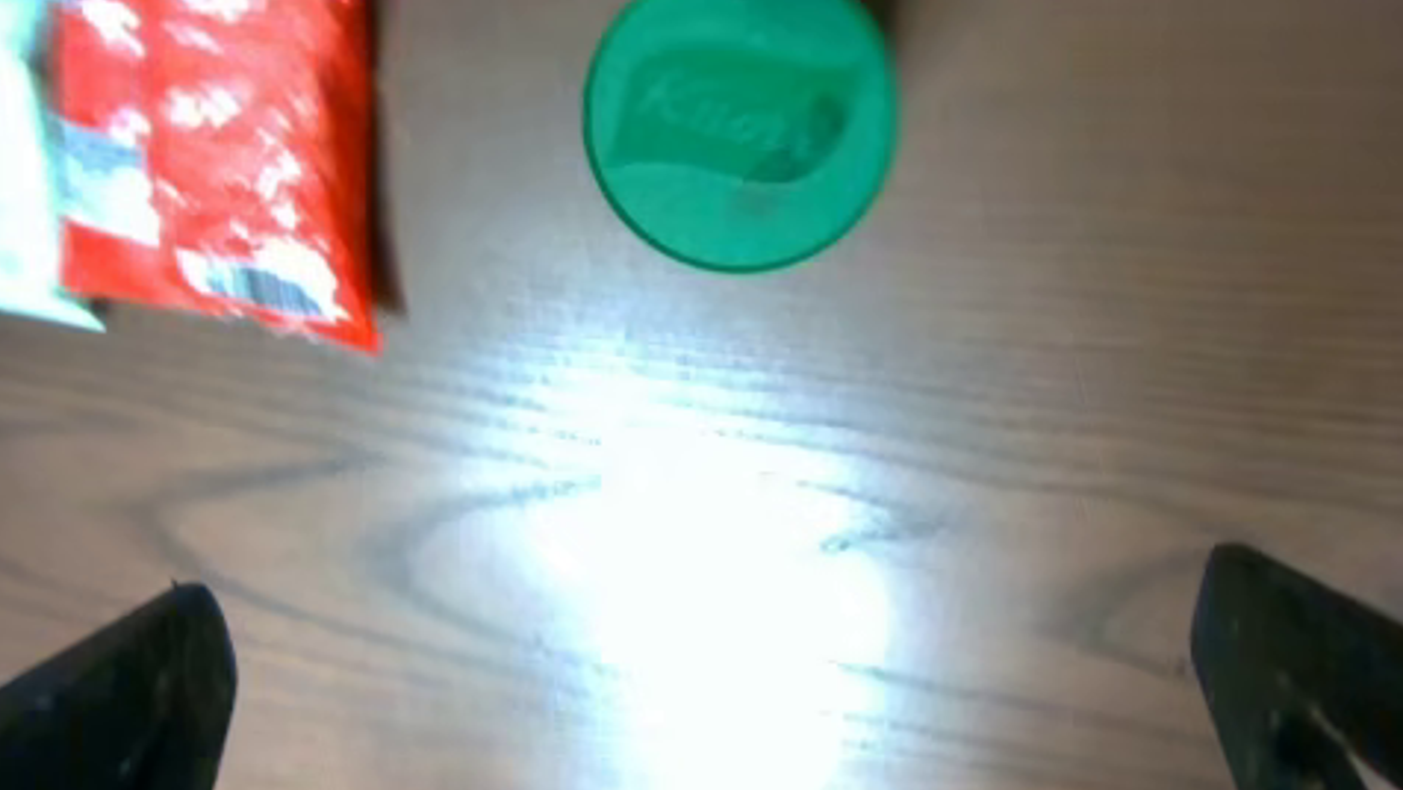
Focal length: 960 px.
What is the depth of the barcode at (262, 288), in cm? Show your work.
Actual span ≈ 3.5 cm
Edge pixels: (206, 273), (319, 304)
Span in the image = √((319 − 206)² + (304 − 273)²) = 117 px
Depth = focal length × actual span ÷ span in the image = 960 × 3.5 ÷ 117 = 28.7 cm
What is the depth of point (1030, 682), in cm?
31.5
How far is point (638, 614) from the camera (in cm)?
33.1
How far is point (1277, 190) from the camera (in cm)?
26.1
